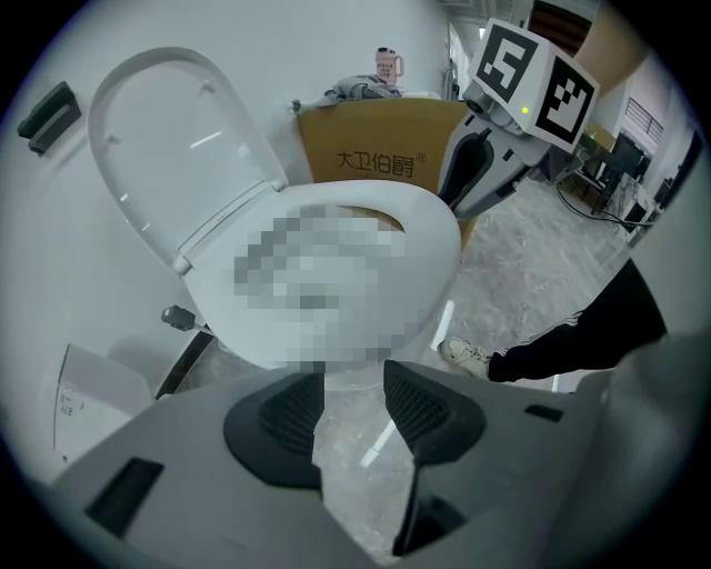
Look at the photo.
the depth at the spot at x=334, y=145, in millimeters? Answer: 582 mm.
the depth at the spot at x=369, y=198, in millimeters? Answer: 202 mm.
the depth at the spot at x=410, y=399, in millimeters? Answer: 67 mm.
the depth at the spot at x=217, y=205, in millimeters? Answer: 338 mm.
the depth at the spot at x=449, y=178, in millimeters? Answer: 162 mm.
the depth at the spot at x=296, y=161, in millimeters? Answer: 691 mm.
